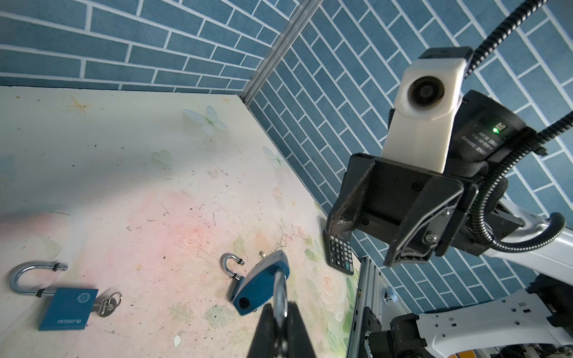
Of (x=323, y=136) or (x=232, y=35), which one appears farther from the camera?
(x=323, y=136)

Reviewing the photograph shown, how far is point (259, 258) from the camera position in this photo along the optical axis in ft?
1.387

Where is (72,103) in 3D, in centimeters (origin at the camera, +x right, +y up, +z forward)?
(-33.1, 13.9, 32.2)

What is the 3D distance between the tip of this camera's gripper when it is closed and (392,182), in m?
0.127

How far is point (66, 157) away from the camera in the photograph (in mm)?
284

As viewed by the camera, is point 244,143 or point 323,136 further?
point 323,136

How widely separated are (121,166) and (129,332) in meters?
0.230

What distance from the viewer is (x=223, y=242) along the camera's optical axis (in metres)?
0.383

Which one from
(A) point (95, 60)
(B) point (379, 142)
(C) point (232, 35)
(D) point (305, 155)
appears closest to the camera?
(A) point (95, 60)

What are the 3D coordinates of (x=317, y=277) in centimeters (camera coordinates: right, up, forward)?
(10.2, -19.8, 52.0)

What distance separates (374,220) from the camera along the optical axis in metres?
0.176

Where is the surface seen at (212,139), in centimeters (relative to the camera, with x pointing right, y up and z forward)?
(-16.6, 13.2, 50.5)

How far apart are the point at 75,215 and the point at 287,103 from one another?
0.631 meters

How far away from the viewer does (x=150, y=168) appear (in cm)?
35.9

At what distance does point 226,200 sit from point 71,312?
0.274 metres

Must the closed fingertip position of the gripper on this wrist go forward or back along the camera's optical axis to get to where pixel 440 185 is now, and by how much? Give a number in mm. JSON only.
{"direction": "forward", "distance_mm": 40}

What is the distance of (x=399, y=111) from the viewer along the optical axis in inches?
5.47

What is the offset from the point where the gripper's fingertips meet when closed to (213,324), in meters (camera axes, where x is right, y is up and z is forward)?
(-0.099, -0.131, 0.212)

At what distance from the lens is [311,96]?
0.667m

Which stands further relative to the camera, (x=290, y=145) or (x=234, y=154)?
(x=290, y=145)

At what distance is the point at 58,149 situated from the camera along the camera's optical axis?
0.283 metres

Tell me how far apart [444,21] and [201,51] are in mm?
574

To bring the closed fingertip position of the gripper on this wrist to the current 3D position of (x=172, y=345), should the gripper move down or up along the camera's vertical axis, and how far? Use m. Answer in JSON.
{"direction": "down", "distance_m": 0.131}

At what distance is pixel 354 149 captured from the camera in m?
0.663

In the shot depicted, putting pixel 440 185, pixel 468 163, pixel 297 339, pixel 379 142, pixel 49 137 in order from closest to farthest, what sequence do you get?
pixel 297 339, pixel 440 185, pixel 468 163, pixel 49 137, pixel 379 142

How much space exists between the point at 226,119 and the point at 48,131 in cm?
36.6

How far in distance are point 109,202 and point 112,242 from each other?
5.8 cm
